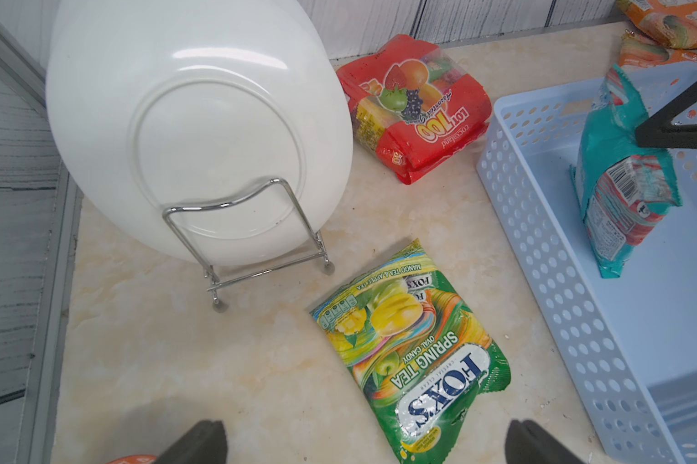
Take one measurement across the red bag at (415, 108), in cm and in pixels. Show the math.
Real span ≈ 14.6 cm
Edges: (377, 53), (449, 156)
Span in pixels = √((449 - 377)² + (156 - 53)²) = 126 px
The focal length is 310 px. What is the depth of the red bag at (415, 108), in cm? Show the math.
Depth = focal length · real span / span in pixels = 310 · 14.6 / 126 = 35.9 cm
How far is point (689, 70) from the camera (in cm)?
31.8
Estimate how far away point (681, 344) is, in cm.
29.9
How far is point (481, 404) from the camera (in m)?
0.280
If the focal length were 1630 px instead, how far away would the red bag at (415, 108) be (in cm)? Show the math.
Depth = focal length · real span / span in pixels = 1630 · 14.6 / 126 = 188.9 cm
